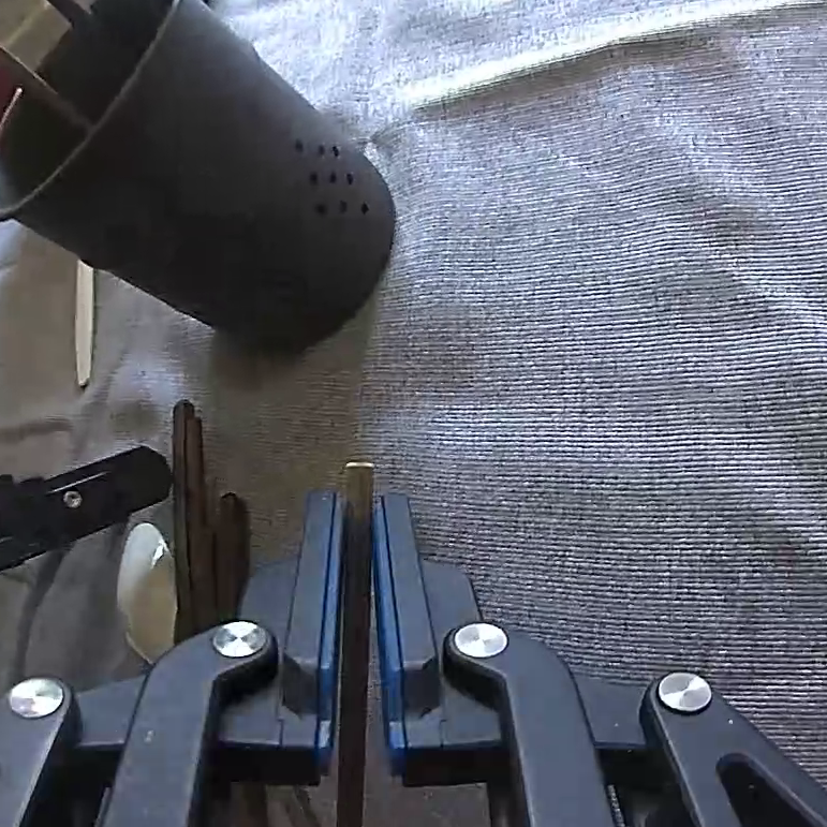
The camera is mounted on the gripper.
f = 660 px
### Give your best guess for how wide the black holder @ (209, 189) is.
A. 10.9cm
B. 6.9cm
B

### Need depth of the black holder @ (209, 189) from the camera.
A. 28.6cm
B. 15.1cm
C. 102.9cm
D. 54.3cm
B

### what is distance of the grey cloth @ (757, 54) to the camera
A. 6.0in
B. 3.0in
A

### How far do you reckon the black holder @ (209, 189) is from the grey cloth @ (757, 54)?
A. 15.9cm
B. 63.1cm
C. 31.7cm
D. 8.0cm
A

